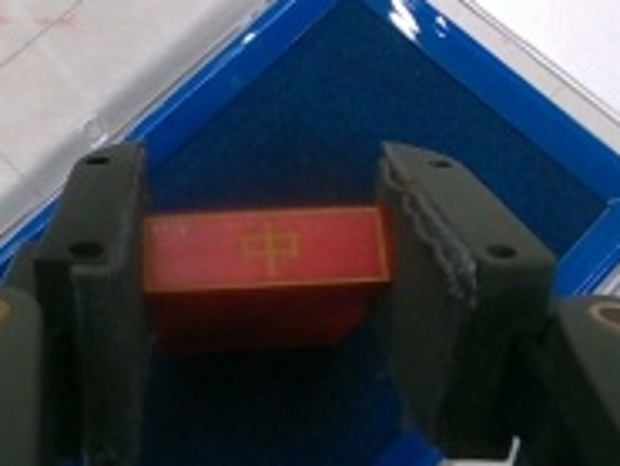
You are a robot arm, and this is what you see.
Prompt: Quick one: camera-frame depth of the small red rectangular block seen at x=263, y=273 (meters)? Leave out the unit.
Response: 0.101

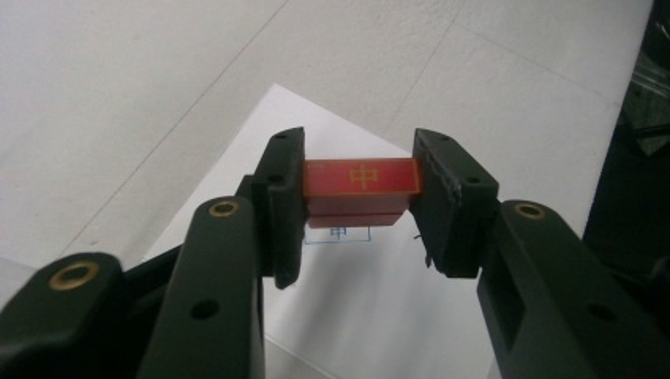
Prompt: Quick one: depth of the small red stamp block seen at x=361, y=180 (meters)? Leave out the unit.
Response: 0.101

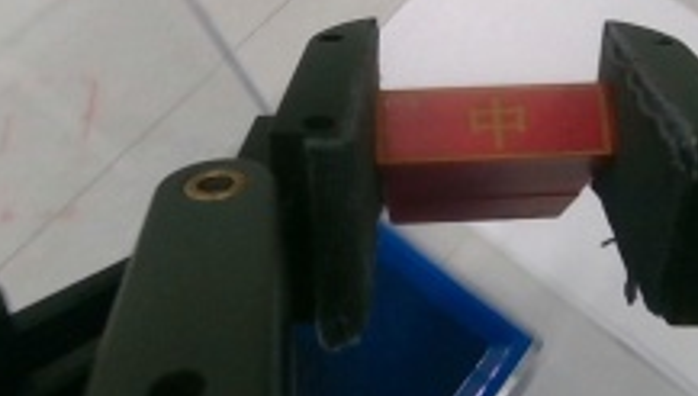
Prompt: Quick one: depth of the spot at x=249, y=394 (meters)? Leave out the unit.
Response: 0.055

